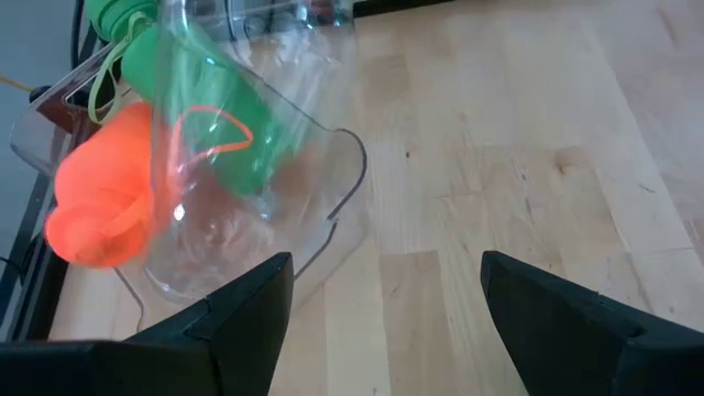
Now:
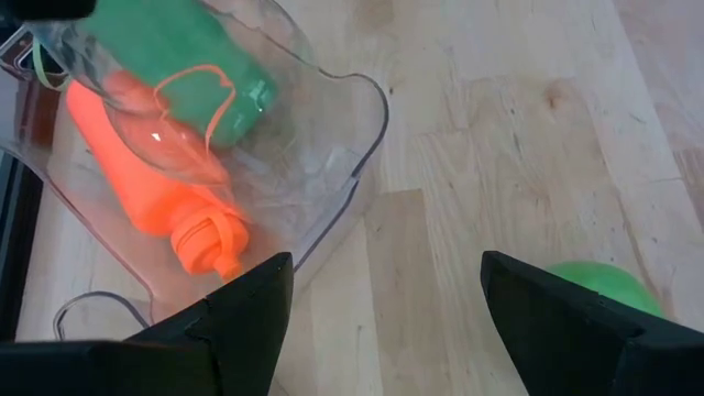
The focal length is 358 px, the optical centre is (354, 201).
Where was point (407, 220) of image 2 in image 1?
[423, 281]
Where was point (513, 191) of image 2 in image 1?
[526, 255]
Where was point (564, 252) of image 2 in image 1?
hidden
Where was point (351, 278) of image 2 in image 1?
[367, 338]
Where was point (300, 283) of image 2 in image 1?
[317, 341]
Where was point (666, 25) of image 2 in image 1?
[666, 101]
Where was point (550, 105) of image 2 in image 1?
[560, 172]
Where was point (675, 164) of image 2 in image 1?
[687, 233]
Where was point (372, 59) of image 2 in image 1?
[390, 125]
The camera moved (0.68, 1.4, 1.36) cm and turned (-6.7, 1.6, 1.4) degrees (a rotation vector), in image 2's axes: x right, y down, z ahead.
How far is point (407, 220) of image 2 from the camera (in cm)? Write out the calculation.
Match in image 1: (423, 281)
Lens distortion: small
Corrected for the turn = (423, 281) rotated by (6.7, -1.6, -1.4) degrees = (413, 236)
Disparity in y = 236 - 220 = 16 px
Pixels from centre = 236 - 201 = 35 px
Depth = (focal length * move down - pixels from centre * move ahead) / disparity = (358 * 1.4 - 35 * 1.36) / 16 = (501.2 - 47.6) / 16 = 453.6 / 16 = 28.4 cm
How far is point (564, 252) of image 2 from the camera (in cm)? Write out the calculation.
Match in image 1: hidden, so can't triangulate
Depth ~ 25.2 cm
